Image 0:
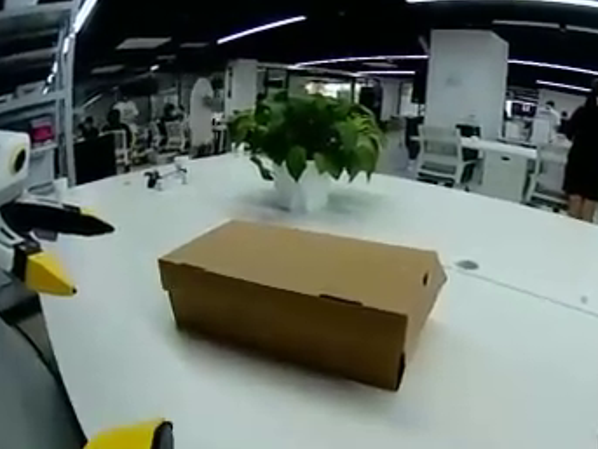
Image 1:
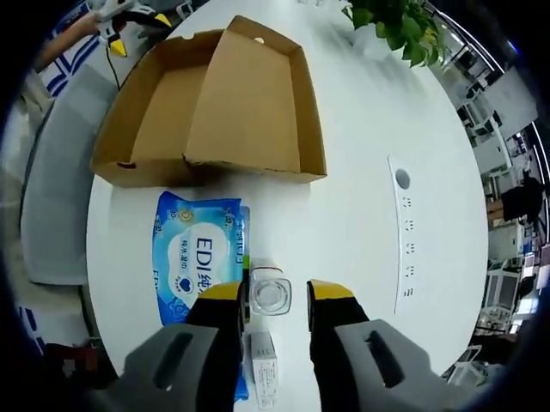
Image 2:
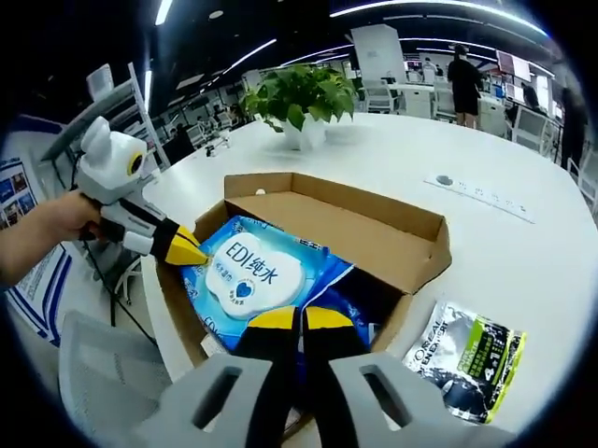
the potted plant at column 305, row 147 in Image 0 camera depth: 0.81 m
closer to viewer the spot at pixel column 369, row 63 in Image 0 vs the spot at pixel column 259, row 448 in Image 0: The spot at pixel column 259, row 448 in Image 0
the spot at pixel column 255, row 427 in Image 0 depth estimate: 0.29 m
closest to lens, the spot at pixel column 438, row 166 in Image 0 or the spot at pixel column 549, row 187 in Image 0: The spot at pixel column 549, row 187 in Image 0
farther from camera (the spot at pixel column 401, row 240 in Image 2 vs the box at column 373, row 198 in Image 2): The box at column 373, row 198 in Image 2
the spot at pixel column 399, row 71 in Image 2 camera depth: 3.46 m
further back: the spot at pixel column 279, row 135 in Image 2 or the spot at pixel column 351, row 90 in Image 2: The spot at pixel column 279, row 135 in Image 2
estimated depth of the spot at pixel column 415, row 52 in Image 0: 5.40 m
